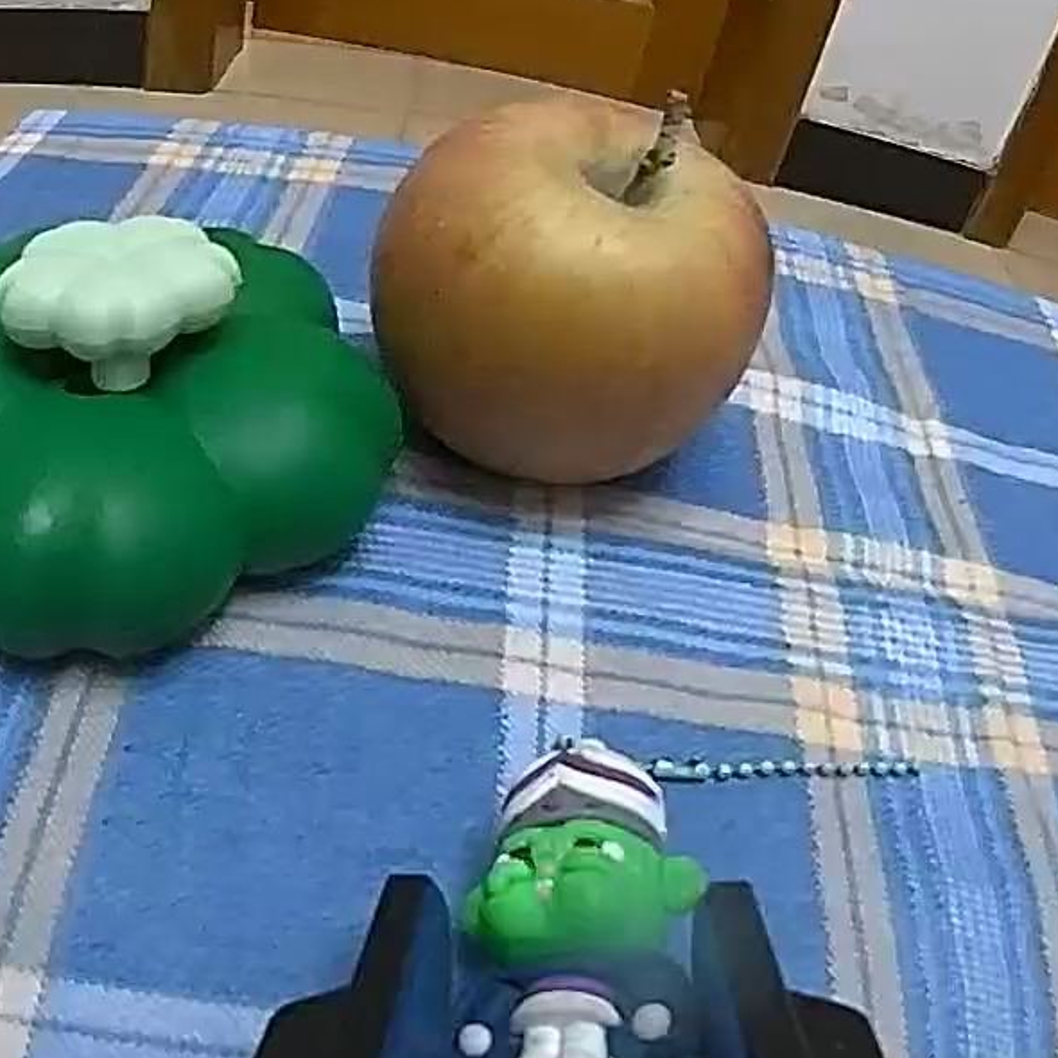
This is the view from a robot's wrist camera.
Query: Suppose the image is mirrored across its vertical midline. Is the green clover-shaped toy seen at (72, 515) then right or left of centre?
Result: Right.
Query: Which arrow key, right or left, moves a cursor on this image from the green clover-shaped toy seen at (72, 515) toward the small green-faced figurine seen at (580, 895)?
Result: Right.
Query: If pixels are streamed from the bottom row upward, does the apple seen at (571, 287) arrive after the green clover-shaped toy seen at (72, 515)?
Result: Yes.
